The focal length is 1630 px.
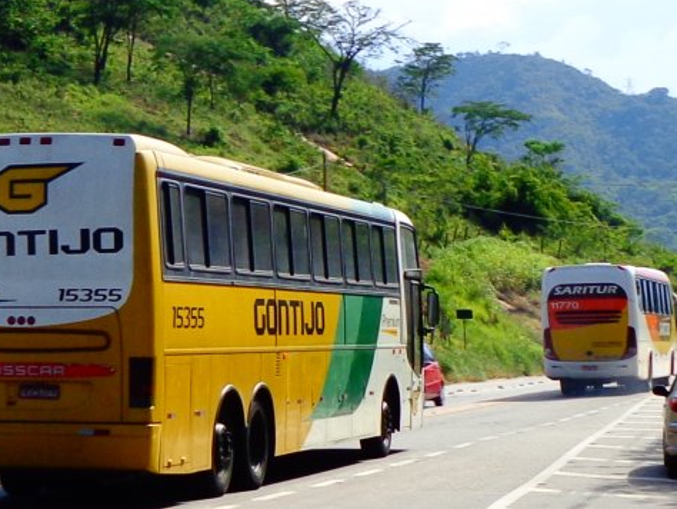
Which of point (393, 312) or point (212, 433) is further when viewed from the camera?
point (393, 312)

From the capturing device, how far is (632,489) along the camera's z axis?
59.5 ft

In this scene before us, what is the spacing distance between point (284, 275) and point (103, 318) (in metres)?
4.15

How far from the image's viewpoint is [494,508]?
618 inches

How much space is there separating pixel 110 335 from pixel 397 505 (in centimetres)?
342

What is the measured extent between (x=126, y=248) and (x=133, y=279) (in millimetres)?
307

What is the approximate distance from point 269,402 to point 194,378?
2445mm

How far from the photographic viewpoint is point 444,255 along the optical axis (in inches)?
3137

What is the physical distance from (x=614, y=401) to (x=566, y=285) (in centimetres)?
459

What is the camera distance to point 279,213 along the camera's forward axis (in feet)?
60.8

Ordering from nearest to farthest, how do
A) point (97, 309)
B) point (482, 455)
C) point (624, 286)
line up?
point (97, 309), point (482, 455), point (624, 286)

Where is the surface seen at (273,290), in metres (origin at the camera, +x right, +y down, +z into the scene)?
(-0.73, 0.41, 18.19)

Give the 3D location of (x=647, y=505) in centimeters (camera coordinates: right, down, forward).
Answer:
(311, 252, 1642)

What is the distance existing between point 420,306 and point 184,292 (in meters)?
9.69

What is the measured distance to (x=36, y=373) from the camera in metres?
14.8

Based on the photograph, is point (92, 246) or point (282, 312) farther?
point (282, 312)

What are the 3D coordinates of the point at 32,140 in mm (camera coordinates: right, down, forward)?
(-2878, -1067, 15238)

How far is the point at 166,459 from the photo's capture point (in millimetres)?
14845

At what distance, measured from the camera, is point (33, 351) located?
1485 centimetres

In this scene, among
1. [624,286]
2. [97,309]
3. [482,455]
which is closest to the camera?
[97,309]

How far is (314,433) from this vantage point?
19.7 metres

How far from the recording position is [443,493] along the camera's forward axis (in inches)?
676

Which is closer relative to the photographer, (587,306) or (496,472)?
(496,472)
